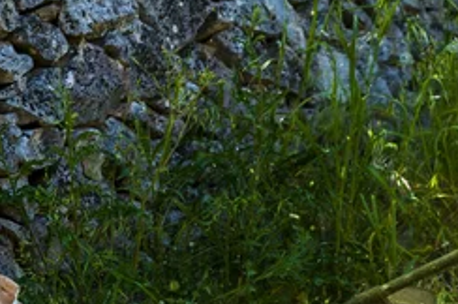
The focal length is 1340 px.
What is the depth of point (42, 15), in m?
4.219
